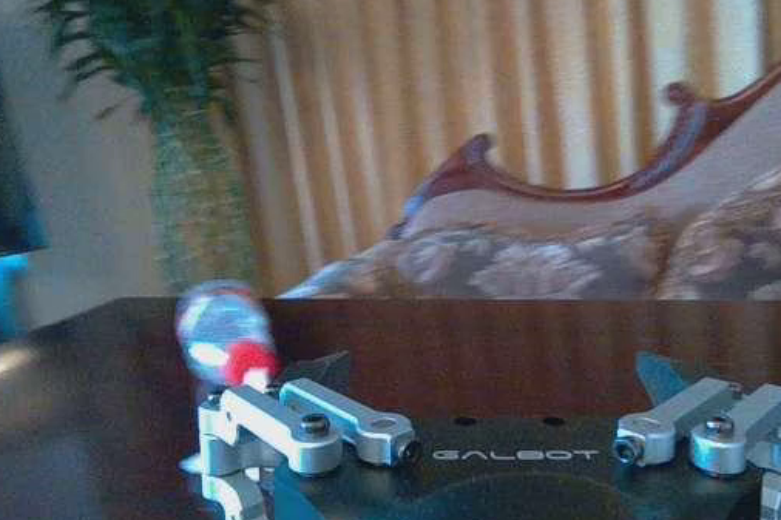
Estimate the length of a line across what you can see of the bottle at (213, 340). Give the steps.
Real span ~ 6.8 cm
Endpoints: (183, 348), (269, 328)
Span in pixels = sqrt((269 - 183)**2 + (348 - 328)**2) = 88 px
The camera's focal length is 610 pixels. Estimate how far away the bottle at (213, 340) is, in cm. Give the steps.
Depth = focal length * real span / span in pixels = 610 * 6.8 / 88 = 47.1 cm
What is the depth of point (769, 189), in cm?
132.1
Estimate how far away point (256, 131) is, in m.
2.710
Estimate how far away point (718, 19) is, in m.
1.954
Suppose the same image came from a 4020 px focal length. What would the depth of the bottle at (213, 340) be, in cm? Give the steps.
Depth = focal length * real span / span in pixels = 4020 * 6.8 / 88 = 310.6 cm
